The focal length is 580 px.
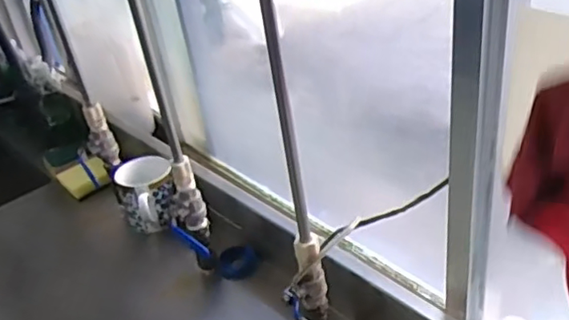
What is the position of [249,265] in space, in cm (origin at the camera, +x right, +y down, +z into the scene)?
(-4.9, 16.1, 90.0)

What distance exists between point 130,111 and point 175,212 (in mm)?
430

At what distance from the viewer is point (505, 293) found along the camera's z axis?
2.200ft

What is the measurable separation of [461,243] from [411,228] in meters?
0.71

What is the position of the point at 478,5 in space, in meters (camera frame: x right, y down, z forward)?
(0.158, -0.125, 0.453)

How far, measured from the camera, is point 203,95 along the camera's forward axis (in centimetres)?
108.0

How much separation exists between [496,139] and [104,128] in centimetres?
65.7

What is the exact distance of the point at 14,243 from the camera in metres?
1.07

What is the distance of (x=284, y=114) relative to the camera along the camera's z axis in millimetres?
544

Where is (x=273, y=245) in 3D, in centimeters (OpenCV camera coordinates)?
(-1.2, 13.0, 88.2)

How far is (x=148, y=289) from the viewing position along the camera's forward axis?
2.974 feet

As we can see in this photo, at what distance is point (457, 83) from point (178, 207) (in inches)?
17.66

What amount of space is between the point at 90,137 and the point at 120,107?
0.797ft

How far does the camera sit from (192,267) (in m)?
0.93

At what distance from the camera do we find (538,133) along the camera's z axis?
446mm

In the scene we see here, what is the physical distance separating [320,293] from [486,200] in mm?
220

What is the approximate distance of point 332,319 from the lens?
0.77m

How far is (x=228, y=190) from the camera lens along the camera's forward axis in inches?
35.37
